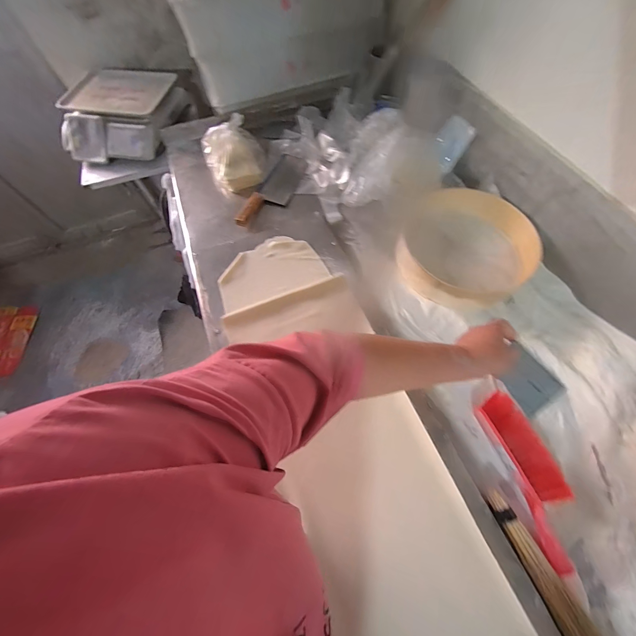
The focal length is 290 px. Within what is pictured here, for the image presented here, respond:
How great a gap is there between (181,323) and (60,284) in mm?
868

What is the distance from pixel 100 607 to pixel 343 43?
4.125 feet

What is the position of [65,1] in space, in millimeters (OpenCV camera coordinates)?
(-863, -1081, 991)

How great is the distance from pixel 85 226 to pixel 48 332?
0.644m

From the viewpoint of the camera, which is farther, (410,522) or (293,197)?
(293,197)

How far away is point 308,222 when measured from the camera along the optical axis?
2.477 ft

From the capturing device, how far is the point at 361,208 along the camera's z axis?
0.828 m

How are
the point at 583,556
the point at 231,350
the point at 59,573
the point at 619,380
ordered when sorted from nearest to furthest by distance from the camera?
the point at 59,573 → the point at 231,350 → the point at 583,556 → the point at 619,380

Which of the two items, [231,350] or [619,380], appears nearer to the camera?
[231,350]

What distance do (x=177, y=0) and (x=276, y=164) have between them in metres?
0.437

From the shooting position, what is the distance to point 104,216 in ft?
5.586

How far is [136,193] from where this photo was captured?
1594 mm

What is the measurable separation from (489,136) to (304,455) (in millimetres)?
847

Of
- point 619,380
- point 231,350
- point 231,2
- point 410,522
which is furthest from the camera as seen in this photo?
point 231,2

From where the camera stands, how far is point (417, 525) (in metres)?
0.418

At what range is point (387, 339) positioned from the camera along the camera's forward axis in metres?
0.328

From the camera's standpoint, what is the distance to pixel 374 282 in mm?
690

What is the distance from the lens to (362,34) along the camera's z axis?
90.5 cm

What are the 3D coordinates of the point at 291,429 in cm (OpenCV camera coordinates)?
(-2.0, 8.7, 22.6)

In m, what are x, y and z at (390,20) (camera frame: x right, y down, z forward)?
(0.225, -0.930, 0.906)

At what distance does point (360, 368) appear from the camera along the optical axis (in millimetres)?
306

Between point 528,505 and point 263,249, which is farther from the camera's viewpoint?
point 263,249

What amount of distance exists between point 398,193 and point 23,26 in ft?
4.637
